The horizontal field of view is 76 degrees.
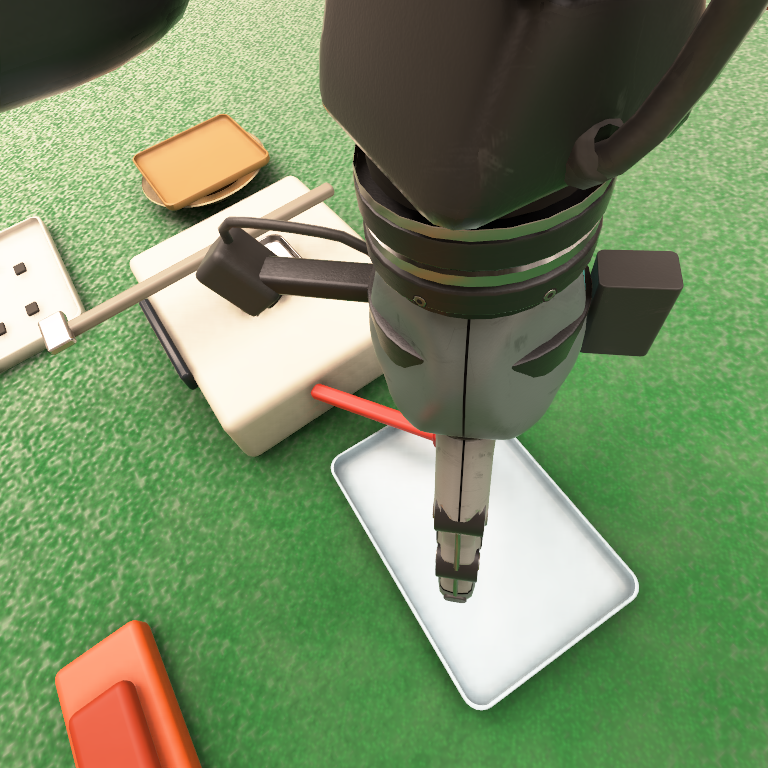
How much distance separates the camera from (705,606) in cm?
26.0

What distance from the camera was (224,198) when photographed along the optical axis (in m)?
0.497

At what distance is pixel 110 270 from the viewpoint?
0.468 m

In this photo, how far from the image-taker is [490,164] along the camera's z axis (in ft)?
0.246

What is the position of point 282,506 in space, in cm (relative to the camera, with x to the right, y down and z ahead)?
(-6.6, 7.9, 32.0)

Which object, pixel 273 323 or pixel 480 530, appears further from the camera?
pixel 273 323

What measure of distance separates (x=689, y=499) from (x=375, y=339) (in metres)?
0.241

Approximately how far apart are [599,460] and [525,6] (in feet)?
0.950

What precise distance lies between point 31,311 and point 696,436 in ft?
1.752

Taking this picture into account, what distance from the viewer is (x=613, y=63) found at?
71 mm

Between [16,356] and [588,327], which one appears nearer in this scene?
[588,327]

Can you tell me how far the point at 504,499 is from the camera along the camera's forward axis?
30.1cm

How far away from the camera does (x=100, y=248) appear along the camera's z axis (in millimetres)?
487

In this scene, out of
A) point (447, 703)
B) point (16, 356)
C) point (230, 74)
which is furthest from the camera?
point (230, 74)

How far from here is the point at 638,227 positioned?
1.344 ft

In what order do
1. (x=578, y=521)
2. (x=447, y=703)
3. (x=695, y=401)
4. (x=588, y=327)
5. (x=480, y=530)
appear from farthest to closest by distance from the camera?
1. (x=695, y=401)
2. (x=578, y=521)
3. (x=447, y=703)
4. (x=480, y=530)
5. (x=588, y=327)

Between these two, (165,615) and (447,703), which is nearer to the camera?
(447,703)

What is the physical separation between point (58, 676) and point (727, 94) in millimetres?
718

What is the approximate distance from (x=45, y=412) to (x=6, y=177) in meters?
0.377

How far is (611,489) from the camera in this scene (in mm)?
298

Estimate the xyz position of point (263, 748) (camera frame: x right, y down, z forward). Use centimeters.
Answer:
(-6.2, 18.6, 25.2)

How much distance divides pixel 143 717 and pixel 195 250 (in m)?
0.309

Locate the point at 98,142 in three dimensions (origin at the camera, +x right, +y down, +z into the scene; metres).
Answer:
(-0.346, -0.293, 0.598)
